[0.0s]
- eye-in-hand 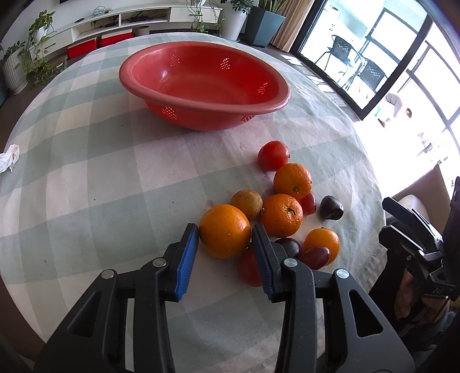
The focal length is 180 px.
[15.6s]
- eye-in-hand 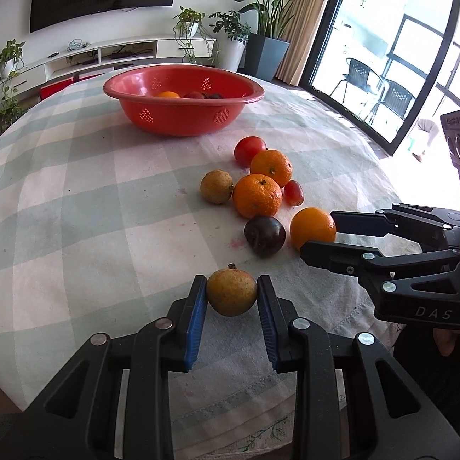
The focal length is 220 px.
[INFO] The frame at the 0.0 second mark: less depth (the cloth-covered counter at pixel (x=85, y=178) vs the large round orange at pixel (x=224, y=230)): the large round orange
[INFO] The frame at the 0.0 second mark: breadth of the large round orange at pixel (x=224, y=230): 3 centimetres
